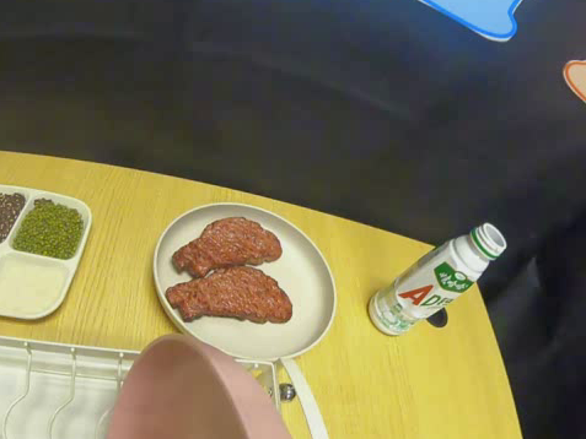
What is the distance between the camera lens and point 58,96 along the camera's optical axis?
1.373ft

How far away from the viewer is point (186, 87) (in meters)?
0.452

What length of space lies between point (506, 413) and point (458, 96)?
1.689ft

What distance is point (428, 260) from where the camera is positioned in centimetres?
41.1

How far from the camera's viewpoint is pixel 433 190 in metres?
0.614

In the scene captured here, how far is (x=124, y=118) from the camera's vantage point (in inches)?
18.36

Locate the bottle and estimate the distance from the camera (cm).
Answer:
[436, 281], 39.7 cm

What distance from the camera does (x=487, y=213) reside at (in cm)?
66.6

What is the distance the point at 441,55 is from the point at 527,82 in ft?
0.449

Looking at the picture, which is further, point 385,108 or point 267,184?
point 267,184

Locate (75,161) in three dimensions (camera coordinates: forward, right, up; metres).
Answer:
(0.473, -0.279, 0.106)

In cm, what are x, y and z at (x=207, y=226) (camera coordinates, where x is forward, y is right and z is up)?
(44.9, -9.6, -0.6)

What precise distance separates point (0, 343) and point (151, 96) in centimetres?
35.4

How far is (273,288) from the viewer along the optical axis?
0.420 metres

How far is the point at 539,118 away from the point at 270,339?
20.47 inches

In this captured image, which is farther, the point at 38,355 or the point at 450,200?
the point at 450,200

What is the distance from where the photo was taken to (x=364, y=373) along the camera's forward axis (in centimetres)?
41.3

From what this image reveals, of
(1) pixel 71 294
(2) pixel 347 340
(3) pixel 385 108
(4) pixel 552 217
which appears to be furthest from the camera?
(4) pixel 552 217

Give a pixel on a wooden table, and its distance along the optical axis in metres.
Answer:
(415, 405), 0.406 metres
